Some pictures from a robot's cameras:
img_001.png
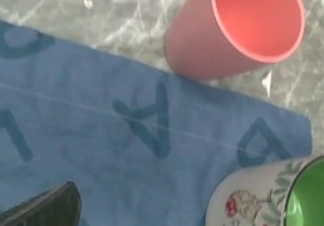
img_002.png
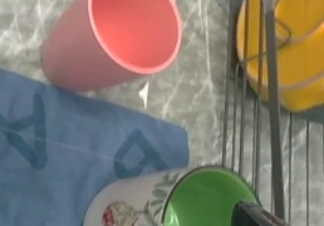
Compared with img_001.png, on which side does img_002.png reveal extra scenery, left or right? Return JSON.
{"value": "right"}
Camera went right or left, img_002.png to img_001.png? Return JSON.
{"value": "left"}
